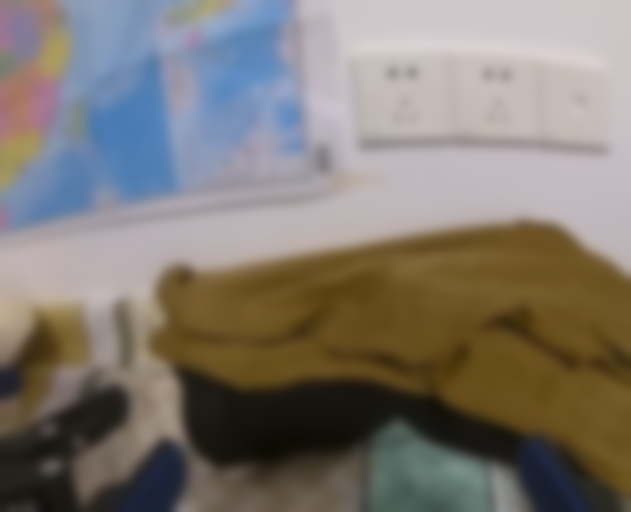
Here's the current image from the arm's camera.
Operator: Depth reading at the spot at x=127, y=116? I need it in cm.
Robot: Approximately 37.8 centimetres.
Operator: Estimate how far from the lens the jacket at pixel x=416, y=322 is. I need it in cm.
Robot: Depth: 25.9 centimetres.
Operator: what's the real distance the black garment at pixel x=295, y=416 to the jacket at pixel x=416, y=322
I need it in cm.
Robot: That's roughly 10.2 centimetres.
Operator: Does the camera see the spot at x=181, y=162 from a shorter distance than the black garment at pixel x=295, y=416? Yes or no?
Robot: no
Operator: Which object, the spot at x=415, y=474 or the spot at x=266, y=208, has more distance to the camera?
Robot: Probably the spot at x=266, y=208.
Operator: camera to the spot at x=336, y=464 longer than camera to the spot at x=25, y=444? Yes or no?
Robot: yes
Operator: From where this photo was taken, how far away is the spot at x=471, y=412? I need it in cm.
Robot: Its depth is about 23.2 centimetres.
